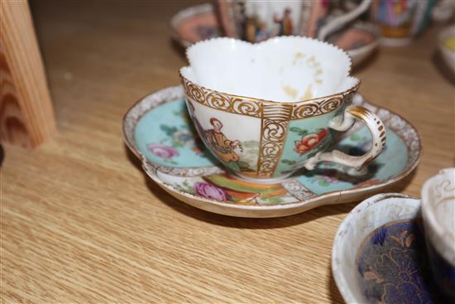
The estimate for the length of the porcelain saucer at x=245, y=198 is thirteen centimetres.
